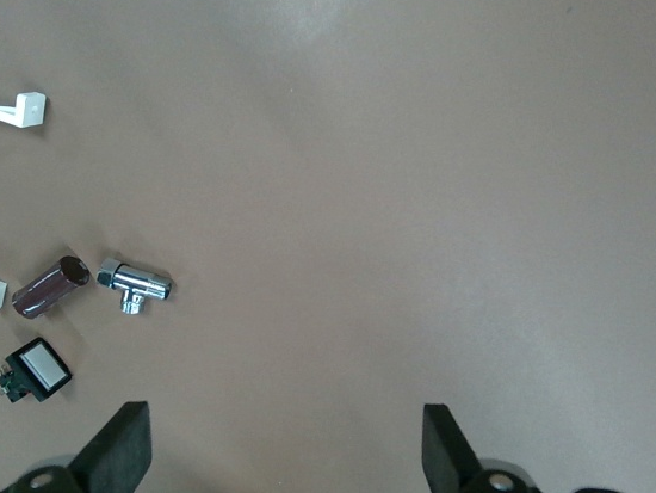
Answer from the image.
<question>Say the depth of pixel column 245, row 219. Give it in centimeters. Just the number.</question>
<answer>38.0</answer>
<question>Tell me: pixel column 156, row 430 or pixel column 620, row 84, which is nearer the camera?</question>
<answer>pixel column 620, row 84</answer>
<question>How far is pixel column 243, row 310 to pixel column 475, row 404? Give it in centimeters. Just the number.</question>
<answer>21.7</answer>
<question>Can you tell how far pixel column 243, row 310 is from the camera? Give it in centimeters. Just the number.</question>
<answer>39.9</answer>
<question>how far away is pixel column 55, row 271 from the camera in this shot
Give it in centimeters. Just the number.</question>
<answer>37.7</answer>
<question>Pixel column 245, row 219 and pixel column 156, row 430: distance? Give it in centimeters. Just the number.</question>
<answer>22.8</answer>
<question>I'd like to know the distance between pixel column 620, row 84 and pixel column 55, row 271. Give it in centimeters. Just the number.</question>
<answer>46.0</answer>
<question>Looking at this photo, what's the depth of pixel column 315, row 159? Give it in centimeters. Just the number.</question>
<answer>36.5</answer>
